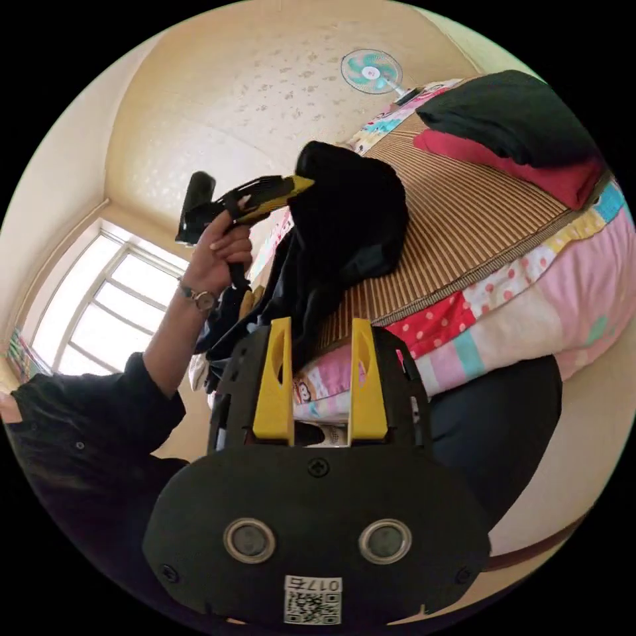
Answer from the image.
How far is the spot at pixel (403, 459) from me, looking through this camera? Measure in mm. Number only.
44
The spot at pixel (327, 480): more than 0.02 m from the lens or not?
yes
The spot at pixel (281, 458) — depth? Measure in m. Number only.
0.05
